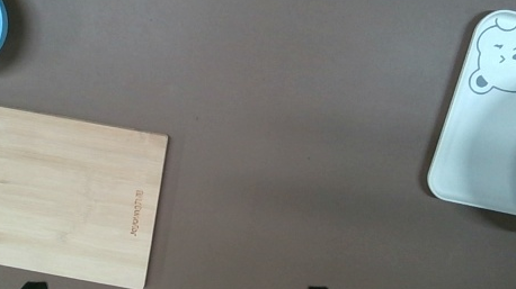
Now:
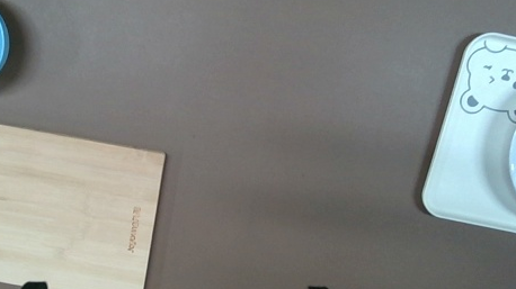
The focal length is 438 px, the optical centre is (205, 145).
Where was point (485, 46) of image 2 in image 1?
[496, 24]
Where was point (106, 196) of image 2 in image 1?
[108, 179]
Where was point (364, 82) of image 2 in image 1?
[371, 62]
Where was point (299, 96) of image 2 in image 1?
[304, 76]
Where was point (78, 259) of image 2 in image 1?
[80, 242]
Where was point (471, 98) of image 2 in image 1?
[480, 78]
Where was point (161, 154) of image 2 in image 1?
[164, 137]
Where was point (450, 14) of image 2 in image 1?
out of view
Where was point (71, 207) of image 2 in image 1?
[73, 190]
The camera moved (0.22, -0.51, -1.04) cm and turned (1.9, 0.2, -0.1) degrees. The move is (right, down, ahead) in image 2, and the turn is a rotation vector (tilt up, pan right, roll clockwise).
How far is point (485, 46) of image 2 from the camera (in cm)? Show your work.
Same point in image 1: (496, 24)
Lens distortion: small
Corrected for the turn = (496, 24) rotated by (-1.9, -0.2, 0.1) degrees = (492, 40)
Shift in x = 492 - 485 = 7 px, too small to triangulate
Estimated depth ≈ 59.6 cm
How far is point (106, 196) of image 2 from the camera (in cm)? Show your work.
Same point in image 1: (108, 179)
Lens distortion: small
Corrected for the turn = (108, 179) rotated by (-1.9, -0.2, 0.1) degrees = (106, 194)
Shift in y = 194 - 196 = -2 px, too small to triangulate
Estimated depth ≈ 62.7 cm
